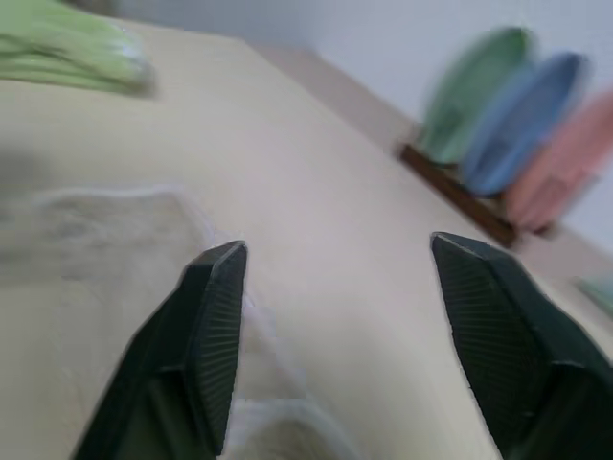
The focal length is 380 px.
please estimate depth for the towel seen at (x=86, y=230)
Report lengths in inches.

9.6 in

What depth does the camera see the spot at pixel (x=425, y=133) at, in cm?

50.9 cm

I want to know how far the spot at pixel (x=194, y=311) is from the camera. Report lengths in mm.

66 mm

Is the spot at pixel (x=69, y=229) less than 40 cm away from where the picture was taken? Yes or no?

Yes

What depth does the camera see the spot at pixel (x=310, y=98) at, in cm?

60.8 cm

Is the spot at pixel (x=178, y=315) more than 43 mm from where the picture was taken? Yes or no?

Yes

